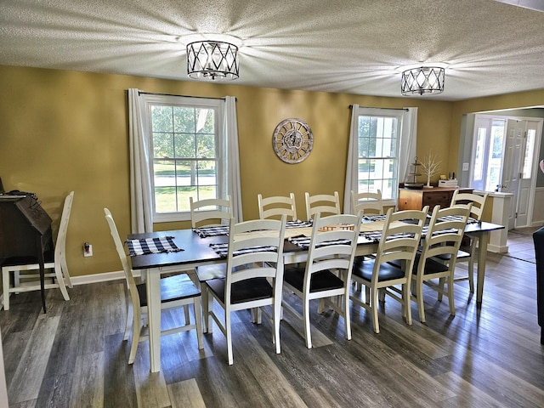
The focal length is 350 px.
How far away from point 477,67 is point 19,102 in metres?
4.74

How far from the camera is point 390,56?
3.21 m

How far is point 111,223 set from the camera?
2285 millimetres

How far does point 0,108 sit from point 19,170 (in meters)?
0.65

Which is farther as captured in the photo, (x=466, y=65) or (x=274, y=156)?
(x=274, y=156)

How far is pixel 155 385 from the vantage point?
2.31m

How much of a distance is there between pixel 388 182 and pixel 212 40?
13.6 ft

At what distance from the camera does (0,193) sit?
11.4ft

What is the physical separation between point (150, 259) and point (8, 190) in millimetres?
2455

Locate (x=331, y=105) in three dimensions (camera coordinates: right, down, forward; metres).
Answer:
(0.88, -1.47, 5.28)

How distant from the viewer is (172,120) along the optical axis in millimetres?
4438

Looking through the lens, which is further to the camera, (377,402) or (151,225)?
(151,225)

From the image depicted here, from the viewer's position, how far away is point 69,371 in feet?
8.04

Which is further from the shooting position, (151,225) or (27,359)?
(151,225)

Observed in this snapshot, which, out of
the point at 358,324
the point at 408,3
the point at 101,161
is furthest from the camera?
the point at 101,161

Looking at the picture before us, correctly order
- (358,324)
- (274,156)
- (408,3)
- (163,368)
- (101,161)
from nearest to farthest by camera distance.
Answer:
(408,3) → (163,368) → (358,324) → (101,161) → (274,156)

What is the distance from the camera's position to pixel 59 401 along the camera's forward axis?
7.04ft

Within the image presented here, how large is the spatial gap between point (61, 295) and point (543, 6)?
470cm

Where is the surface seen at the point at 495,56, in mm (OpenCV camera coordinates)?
(2002, -1318, 3148)

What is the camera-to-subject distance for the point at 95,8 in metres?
2.15

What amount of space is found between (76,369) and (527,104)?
20.4 ft

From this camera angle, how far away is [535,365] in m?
2.53

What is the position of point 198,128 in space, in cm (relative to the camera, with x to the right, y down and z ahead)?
(-96, -98, 459)
